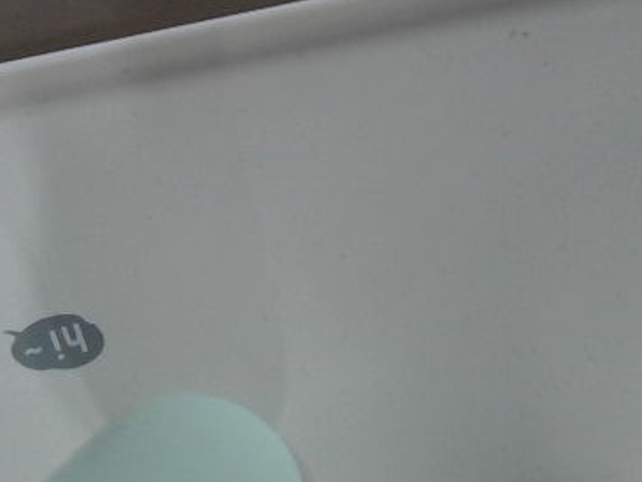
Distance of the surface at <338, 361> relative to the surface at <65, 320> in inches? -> 3.1 in.
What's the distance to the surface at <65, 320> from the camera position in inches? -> 9.3 in.
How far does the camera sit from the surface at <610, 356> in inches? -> 8.9 in.
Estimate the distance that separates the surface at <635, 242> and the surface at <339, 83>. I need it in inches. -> 3.4 in.
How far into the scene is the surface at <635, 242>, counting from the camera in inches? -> 8.7 in.
